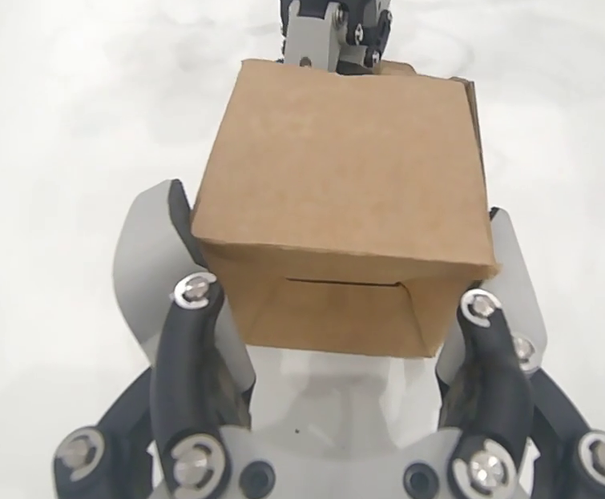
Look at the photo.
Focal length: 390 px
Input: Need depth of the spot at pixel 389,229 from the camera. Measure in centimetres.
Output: ~9.6 centimetres.
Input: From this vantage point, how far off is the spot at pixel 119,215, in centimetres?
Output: ~19.9 centimetres.
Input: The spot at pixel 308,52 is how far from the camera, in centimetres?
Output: ~15.3 centimetres.
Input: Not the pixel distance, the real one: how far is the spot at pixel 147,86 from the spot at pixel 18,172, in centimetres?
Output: ~8.8 centimetres.
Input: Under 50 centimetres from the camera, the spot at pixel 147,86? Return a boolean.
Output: True
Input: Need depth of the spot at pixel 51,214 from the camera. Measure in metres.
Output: ~0.199 metres.
